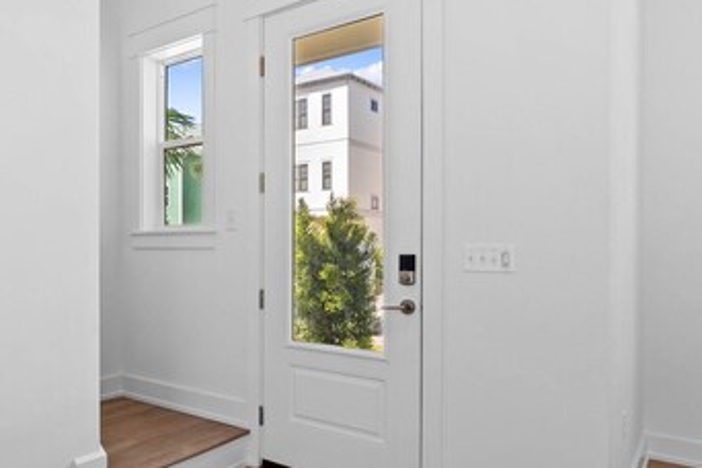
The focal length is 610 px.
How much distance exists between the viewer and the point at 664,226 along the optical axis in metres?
3.56

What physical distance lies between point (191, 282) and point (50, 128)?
1457 millimetres

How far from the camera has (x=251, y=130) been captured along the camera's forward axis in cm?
309

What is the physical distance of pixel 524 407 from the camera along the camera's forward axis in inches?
94.2

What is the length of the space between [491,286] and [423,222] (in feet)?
1.23

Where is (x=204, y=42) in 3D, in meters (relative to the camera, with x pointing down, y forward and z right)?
(-1.06, 3.31, -0.82)

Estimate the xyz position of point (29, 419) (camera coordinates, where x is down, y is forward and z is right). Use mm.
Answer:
(644, 1949, -1111)

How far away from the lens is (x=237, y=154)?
3170mm

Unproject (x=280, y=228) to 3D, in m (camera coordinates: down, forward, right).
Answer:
(-0.02, 3.00, -0.36)

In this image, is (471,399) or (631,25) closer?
(471,399)

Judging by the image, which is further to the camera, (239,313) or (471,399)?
(239,313)

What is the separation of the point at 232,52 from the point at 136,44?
0.84m

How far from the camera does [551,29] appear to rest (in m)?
2.39

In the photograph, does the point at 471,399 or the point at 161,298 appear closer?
the point at 471,399

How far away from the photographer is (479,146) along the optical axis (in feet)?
8.21

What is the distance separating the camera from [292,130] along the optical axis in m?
2.97

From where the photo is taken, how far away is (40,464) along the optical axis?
1981 millimetres

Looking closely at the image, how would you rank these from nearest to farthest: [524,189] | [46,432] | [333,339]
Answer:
[46,432]
[524,189]
[333,339]

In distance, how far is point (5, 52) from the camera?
6.23 ft

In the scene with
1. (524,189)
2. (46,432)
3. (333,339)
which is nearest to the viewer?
(46,432)

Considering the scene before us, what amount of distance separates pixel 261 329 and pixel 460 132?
1.36m

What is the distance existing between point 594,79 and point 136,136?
253 centimetres

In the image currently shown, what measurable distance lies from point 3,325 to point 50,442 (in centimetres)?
47
